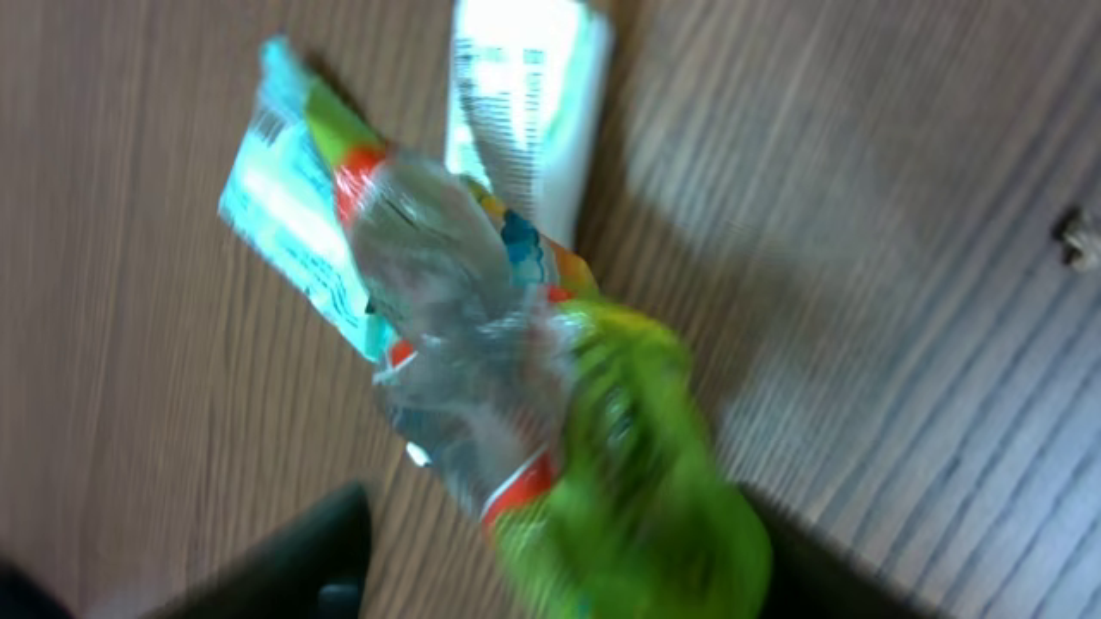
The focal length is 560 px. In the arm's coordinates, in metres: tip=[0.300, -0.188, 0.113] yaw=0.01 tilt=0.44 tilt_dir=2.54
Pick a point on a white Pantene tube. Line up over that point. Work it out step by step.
White Pantene tube: at (534, 43)
Where the gripper would land: (666, 347)
Error right in the picture: about -0.038 m
Error up in the picture: about 0.100 m
Picture right, in the arm's axes = (cos(yaw), sin(yaw)) = (cos(0.01), sin(0.01)) = (1.000, 0.010)
Picture up, in the arm's axes = (-sin(yaw), cos(yaw)) = (-0.010, 1.000)
Move = error right * picture right + error up * picture up = -0.038 * (1.000, 0.010) + 0.100 * (-0.010, 1.000) = (-0.039, 0.100) m
Target = tip + move = (0.300, -0.188) + (-0.039, 0.100) = (0.261, -0.088) m
Length of the move = sqrt((-0.039)^2 + 0.100^2) = 0.107 m
Lined up to begin with (within 0.02 m)? 0.107 >= 0.02, so no
